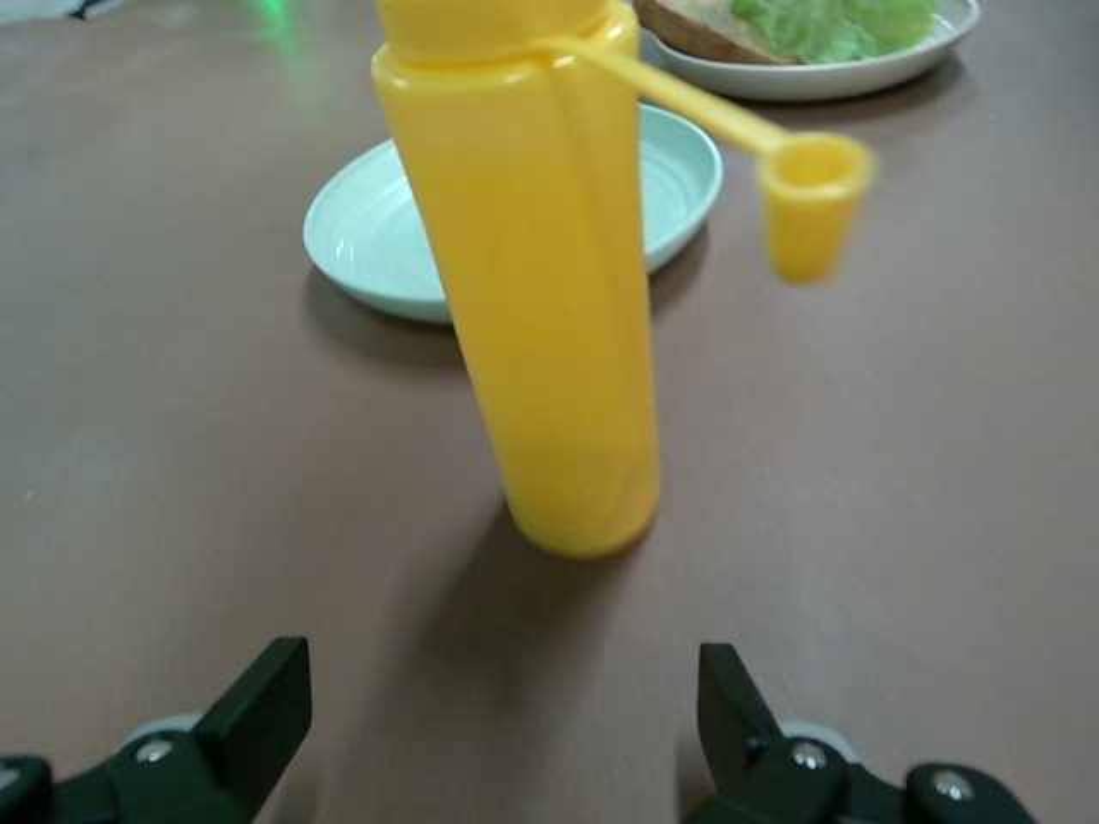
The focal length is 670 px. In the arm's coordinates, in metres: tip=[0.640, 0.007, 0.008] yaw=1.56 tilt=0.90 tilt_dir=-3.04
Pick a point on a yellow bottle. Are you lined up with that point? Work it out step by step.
Yellow bottle: at (512, 133)
Spot straight below the gripper: (518, 674)
Error right in the picture ≈ 0.022 m
Error up in the picture ≈ 0.036 m
Picture right, in the arm's axes = (cos(yaw), sin(yaw)) = (cos(1.56), sin(1.56)) = (0.011, 1.000)
Picture up, in the arm's axes = (-sin(yaw), cos(yaw)) = (-1.000, 0.011)
Move = error right · picture right + error up · picture up = 0.022 · (0.011, 1.000) + 0.036 · (-1.000, 0.011) = (-0.036, 0.022) m
Target = tip + move = (0.640, 0.007) + (-0.036, 0.022) = (0.604, 0.029) m
Length of the move = √((-0.036)² + 0.022²) = 0.042 m
Lined up (within 0.02 m)? 0.042 ≥ 0.02, so no
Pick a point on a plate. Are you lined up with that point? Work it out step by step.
Plate: at (364, 227)
Spot straight below the gripper: (518, 674)
Error right in the picture ≈ -0.083 m
Error up in the picture ≈ 0.231 m
Picture right, in the arm's axes = (cos(yaw), sin(yaw)) = (cos(1.56), sin(1.56)) = (0.011, 1.000)
Picture up, in the arm's axes = (-sin(yaw), cos(yaw)) = (-1.000, 0.011)
Move = error right · picture right + error up · picture up = -0.083 · (0.011, 1.000) + 0.231 · (-1.000, 0.011) = (-0.232, -0.080) m
Target = tip + move = (0.640, 0.007) + (-0.232, -0.080) = (0.408, -0.073) m
Length of the move = √((-0.232)² + (-0.080)²) = 0.245 m
Lined up (within 0.02 m)? 0.245 ≥ 0.02, so no
